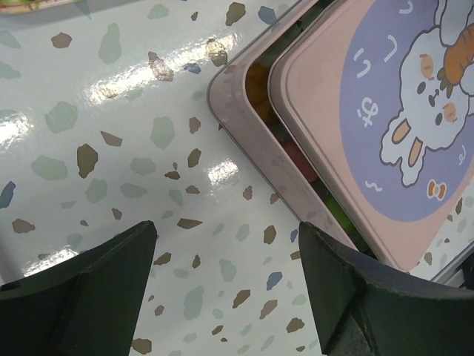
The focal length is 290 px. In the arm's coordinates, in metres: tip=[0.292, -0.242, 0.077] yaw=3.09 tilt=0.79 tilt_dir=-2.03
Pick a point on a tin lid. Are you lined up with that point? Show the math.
Tin lid: at (364, 94)
Going straight down, the gripper lands at: (194, 202)
Gap right in the picture ~ 0.091 m
Gap up in the picture ~ 0.074 m
Picture right, in the arm's axes = (cos(yaw), sin(yaw)) = (cos(3.09), sin(3.09)) = (-0.999, 0.052)
Picture up, in the arm's axes = (-sin(yaw), cos(yaw)) = (-0.052, -0.999)
Move = gap right * picture right + gap up * picture up = 0.091 * (-0.999, 0.052) + 0.074 * (-0.052, -0.999) = (-0.095, -0.069) m
New position = tip + move = (0.292, -0.242) + (-0.095, -0.069) = (0.197, -0.311) m
Distance to move = sqrt((-0.095)**2 + (-0.069)**2) = 0.117 m
Lined up (within 0.02 m)? 0.117 >= 0.02, so no
